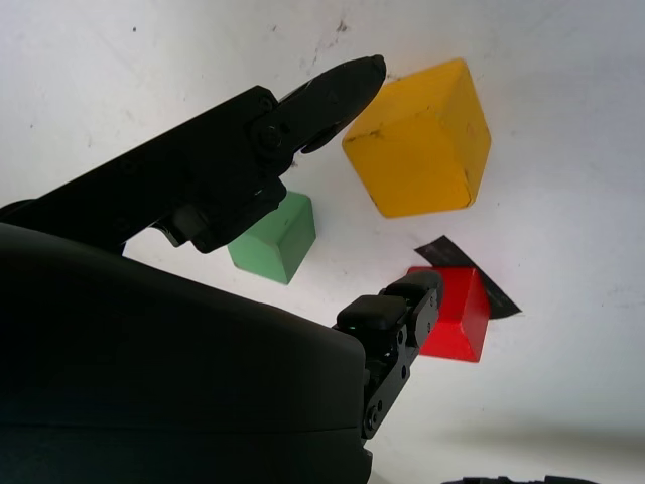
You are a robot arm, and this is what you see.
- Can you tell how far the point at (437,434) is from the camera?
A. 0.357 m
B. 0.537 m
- B
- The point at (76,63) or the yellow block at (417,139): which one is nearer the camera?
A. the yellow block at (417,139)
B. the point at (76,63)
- A
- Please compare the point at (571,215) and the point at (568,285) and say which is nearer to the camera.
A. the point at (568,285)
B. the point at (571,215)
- B
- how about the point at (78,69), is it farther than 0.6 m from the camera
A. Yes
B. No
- B
